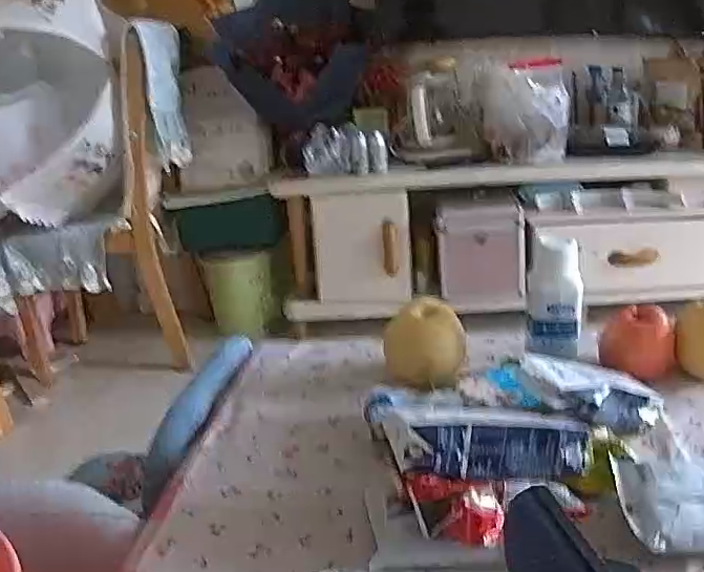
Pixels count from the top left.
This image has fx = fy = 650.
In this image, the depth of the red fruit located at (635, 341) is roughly 2 ft.
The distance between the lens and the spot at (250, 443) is 2 ft.
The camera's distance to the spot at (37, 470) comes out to 4 ft.
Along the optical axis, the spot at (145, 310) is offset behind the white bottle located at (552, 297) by 5 ft.
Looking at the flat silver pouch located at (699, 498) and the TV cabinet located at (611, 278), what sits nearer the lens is the flat silver pouch.
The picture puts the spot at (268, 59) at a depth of 5 ft.
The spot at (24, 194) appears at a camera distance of 4 ft.
